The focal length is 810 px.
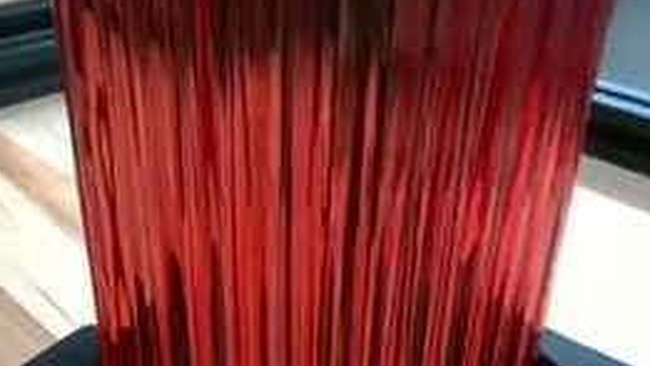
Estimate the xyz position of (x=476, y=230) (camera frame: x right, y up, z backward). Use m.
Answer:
(0.013, -0.004, -0.070)

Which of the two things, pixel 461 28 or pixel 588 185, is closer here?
pixel 461 28

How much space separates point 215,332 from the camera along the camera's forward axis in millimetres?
73

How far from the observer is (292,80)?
62mm

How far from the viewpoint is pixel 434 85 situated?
0.062m

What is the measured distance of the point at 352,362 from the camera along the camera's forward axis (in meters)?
0.072

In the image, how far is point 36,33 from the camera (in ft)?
1.068

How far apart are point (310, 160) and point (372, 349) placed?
1.9 centimetres

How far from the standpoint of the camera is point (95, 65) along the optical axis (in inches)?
2.70

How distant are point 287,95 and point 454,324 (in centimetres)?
2.7

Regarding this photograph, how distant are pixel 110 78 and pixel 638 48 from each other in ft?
10.310

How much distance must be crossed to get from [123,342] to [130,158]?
2.2 cm

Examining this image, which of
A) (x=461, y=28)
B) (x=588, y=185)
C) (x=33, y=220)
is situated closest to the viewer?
(x=461, y=28)

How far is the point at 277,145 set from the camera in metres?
0.064

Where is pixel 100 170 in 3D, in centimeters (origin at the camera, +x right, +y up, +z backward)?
(-2.1, 0.1, -7.4)

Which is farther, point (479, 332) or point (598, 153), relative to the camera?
point (598, 153)

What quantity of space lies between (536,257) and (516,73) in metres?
0.020

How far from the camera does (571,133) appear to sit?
0.071 meters

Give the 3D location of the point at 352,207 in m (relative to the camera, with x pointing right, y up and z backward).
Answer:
(0.002, -0.002, -0.066)

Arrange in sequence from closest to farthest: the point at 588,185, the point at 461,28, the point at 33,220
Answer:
1. the point at 461,28
2. the point at 33,220
3. the point at 588,185

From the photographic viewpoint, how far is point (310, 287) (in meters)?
0.069

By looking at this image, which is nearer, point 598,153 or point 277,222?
point 277,222
